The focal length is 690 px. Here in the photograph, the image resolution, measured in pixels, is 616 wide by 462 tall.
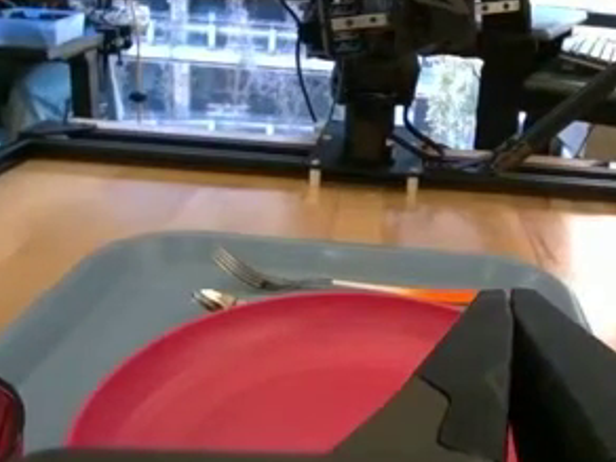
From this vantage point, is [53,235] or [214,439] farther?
[53,235]

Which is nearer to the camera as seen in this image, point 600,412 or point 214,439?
point 600,412

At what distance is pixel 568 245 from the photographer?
0.628m

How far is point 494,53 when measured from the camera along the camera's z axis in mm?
1137

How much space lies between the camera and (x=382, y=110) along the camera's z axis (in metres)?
0.756

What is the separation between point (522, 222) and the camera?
27.09 inches

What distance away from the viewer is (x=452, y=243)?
0.627 meters

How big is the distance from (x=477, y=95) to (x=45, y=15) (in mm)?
1433

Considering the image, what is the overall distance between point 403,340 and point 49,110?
237.8cm

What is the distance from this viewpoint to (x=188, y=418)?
35.3 cm

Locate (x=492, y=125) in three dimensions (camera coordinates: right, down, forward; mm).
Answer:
(324, -185, 1159)

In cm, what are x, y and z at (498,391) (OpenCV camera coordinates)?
(2.0, 1.7, 6.9)

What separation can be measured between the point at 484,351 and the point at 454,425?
19mm

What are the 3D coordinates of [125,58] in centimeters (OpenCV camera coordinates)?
(-66.2, -64.9, 269.5)

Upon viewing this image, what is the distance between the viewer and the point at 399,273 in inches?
21.61

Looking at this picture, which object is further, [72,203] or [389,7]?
[72,203]

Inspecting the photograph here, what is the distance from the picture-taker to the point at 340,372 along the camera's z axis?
1.325ft

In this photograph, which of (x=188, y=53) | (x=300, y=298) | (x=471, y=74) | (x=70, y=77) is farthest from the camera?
(x=188, y=53)

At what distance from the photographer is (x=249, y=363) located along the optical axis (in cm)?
39.9

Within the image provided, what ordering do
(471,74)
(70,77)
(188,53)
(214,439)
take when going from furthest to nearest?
(188,53) → (70,77) → (471,74) → (214,439)

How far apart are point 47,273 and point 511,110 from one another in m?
0.830

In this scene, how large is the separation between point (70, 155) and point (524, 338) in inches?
31.90

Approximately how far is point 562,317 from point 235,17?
3.427m
